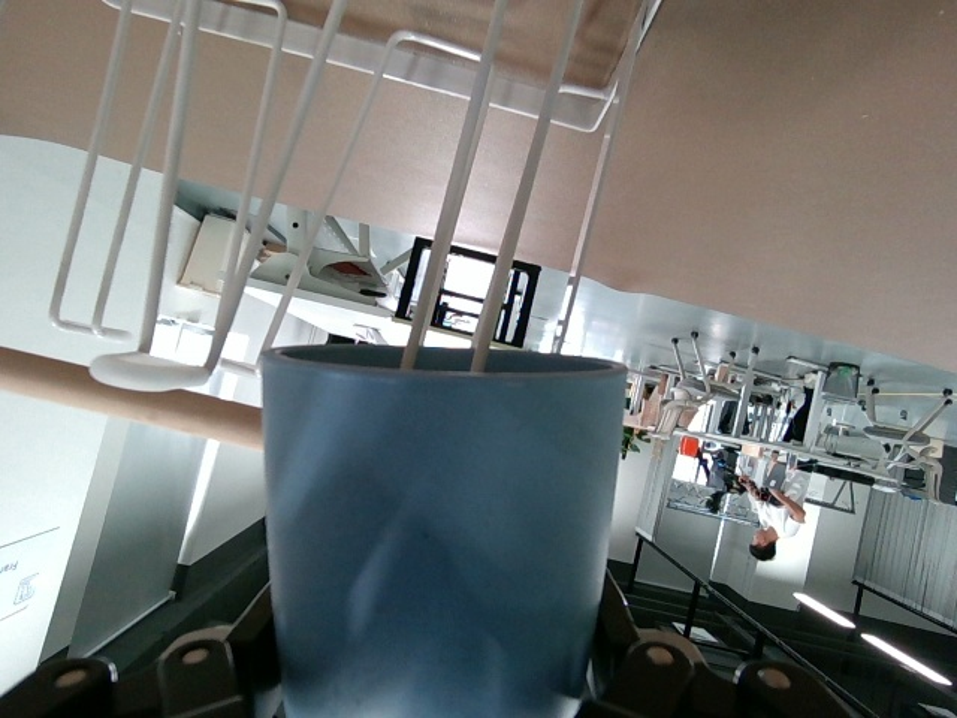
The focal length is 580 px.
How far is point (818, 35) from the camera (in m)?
0.185
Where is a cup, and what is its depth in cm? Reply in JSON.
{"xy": [440, 494], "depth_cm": 9.3}
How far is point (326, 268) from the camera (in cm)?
171.5
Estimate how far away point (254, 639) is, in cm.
12.3
